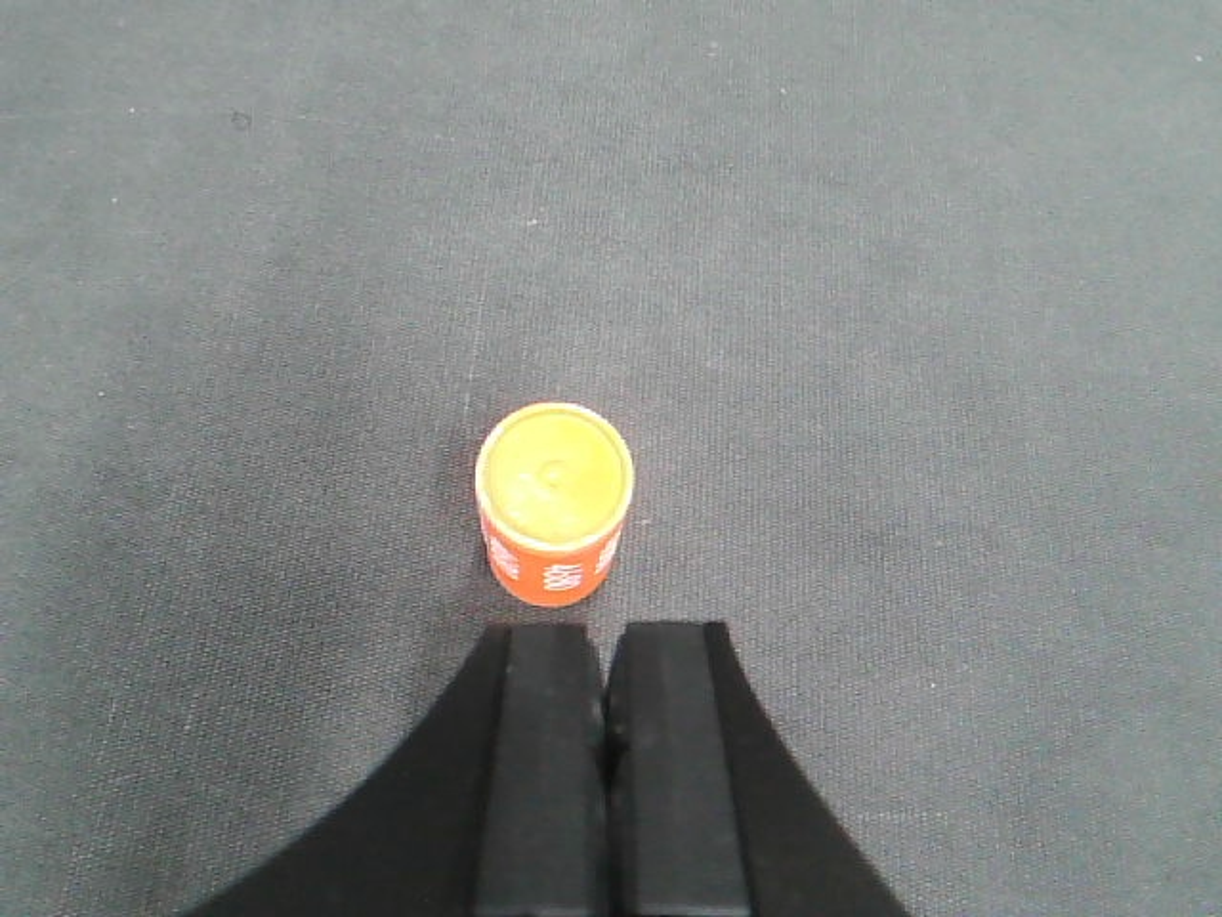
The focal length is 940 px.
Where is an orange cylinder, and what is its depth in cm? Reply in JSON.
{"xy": [554, 469], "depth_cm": 26.9}
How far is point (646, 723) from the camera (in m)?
0.10
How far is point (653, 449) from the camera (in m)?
0.35
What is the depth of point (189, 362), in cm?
36.1
